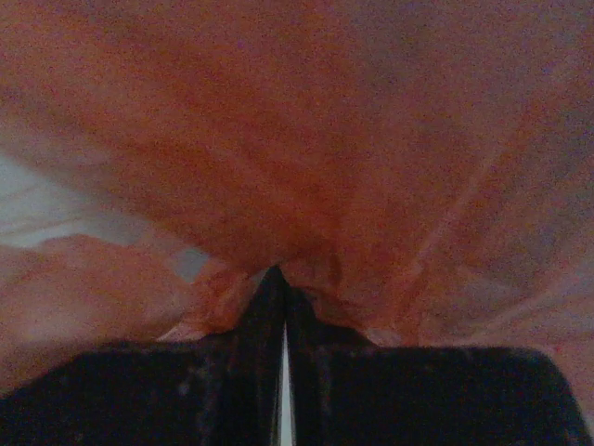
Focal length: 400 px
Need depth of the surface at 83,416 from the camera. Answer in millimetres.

30 mm.

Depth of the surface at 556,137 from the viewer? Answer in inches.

5.0 in.

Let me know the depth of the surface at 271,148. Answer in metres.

0.127 m.

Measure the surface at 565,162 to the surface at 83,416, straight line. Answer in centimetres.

14.6 cm.

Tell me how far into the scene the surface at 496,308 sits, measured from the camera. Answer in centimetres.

15.0 cm.

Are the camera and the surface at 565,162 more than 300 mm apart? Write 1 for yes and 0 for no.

0

